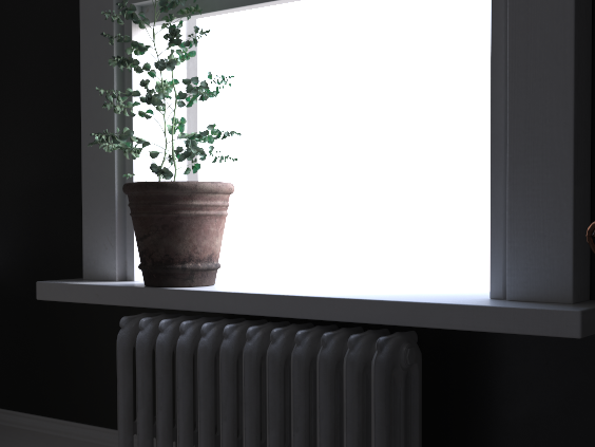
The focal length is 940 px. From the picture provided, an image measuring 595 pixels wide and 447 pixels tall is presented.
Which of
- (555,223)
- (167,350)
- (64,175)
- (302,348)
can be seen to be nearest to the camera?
(555,223)

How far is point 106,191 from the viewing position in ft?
11.1

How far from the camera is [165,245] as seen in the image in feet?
9.88

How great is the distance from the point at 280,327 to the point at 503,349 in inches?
25.9

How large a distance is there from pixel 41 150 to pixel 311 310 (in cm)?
165

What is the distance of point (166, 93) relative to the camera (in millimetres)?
3106

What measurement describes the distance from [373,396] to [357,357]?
120 mm

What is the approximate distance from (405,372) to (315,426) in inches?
13.1

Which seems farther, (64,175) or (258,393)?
(64,175)

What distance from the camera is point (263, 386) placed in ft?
9.09

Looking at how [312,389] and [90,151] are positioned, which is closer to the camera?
[312,389]

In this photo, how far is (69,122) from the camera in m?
3.70

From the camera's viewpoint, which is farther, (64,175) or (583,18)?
(64,175)

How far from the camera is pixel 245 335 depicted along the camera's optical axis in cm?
280

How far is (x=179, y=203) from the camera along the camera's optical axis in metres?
2.98

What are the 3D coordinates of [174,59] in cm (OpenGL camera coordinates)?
(-39, 51, -294)

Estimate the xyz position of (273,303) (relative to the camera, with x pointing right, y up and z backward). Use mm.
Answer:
(-70, -237, -2753)

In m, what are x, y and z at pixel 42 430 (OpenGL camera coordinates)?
(-1.04, -0.85, -3.78)

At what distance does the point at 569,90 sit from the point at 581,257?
17.0 inches

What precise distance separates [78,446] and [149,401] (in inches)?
33.8

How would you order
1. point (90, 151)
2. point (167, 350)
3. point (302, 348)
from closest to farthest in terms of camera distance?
point (302, 348)
point (167, 350)
point (90, 151)

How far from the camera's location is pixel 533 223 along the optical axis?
8.07 feet

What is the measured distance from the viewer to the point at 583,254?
8.09ft
